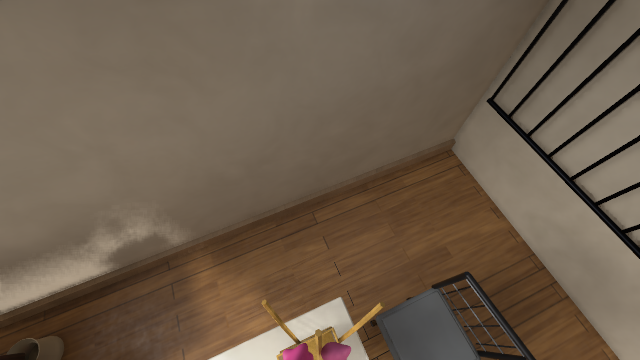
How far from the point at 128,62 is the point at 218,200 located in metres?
1.200

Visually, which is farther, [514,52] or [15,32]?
[514,52]

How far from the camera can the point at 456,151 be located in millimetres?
2979

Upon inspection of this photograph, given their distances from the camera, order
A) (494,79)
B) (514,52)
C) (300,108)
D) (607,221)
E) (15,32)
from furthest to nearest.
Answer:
1. (494,79)
2. (514,52)
3. (607,221)
4. (300,108)
5. (15,32)

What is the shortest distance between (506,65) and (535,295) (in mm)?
1910

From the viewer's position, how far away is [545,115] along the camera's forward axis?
6.493 ft

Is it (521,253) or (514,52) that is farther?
(521,253)

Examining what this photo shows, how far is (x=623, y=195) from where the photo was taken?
67.46 inches

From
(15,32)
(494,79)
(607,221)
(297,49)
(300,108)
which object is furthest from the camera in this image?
(494,79)

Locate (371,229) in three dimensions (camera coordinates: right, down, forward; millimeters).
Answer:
(488, 469, 2608)

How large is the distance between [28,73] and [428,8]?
5.482 ft

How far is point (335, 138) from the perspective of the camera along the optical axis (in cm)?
201.8

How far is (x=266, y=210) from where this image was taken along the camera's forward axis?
8.353 ft

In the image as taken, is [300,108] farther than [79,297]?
No

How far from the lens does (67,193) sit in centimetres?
142.2

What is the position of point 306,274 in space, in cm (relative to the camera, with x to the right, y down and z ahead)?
(-11.8, 82.9, 241.6)

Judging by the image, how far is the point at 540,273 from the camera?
241.3cm

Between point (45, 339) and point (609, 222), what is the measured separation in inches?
160.40

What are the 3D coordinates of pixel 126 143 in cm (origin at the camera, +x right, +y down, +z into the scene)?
(-92.5, -17.5, 131.6)

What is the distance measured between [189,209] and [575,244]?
9.608 ft

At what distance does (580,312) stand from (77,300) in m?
4.191

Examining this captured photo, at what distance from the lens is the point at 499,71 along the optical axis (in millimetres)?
2182

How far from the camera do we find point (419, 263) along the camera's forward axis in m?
2.457
